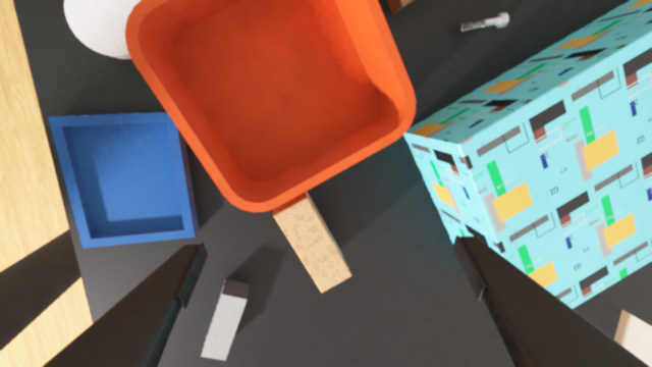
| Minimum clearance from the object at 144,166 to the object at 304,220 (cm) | 6.7 |
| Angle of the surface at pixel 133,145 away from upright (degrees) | 90 |
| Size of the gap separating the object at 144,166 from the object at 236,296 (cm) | 5.4 |
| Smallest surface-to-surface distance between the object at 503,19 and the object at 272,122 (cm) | 8.0 |
